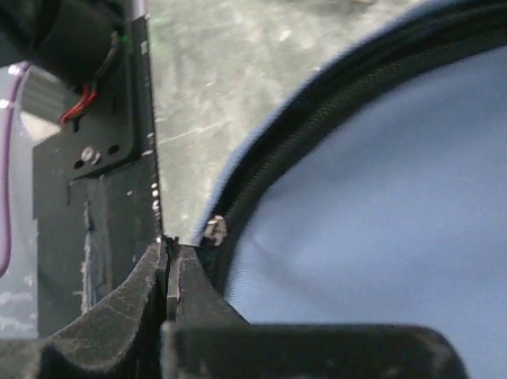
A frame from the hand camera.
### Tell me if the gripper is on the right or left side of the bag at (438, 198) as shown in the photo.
left

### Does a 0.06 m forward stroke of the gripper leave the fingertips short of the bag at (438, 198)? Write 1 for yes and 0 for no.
0

